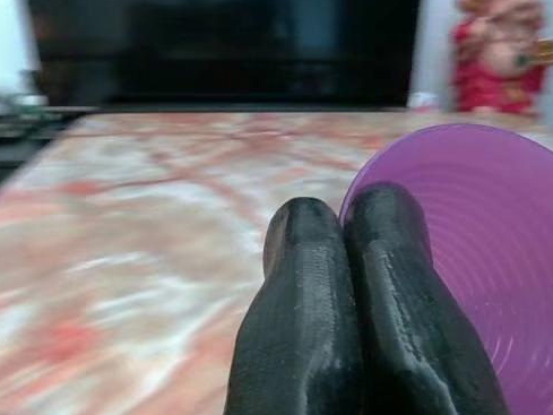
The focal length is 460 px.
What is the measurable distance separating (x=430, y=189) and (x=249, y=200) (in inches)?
15.39

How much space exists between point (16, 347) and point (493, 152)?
12.30 inches

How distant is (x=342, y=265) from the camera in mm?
74

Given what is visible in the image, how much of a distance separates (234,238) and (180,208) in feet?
0.306

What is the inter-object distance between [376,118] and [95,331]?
27.16 inches

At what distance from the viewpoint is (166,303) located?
13.71 inches

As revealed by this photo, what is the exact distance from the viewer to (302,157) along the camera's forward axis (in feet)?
2.151

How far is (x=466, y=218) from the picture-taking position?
13.7 centimetres

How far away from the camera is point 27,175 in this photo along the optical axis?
59.9cm

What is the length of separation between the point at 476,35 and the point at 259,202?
0.958 metres

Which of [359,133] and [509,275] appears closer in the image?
[509,275]

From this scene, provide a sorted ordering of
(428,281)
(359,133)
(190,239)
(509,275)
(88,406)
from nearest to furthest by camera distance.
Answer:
(428,281) → (509,275) → (88,406) → (190,239) → (359,133)

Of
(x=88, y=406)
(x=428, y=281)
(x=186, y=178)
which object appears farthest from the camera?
(x=186, y=178)

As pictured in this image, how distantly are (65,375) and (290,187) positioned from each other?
0.326 meters

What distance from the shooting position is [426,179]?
0.132 m

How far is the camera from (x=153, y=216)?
484mm

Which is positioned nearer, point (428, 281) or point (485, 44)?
point (428, 281)

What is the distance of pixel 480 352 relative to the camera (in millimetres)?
62

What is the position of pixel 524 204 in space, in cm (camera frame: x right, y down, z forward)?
(7.1, -0.1, 12.8)

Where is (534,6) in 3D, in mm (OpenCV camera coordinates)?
(702, -549, 1188)

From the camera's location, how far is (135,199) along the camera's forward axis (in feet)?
1.719

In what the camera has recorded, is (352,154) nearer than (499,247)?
No

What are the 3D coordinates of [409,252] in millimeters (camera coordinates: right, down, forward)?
(22, 7, 75)
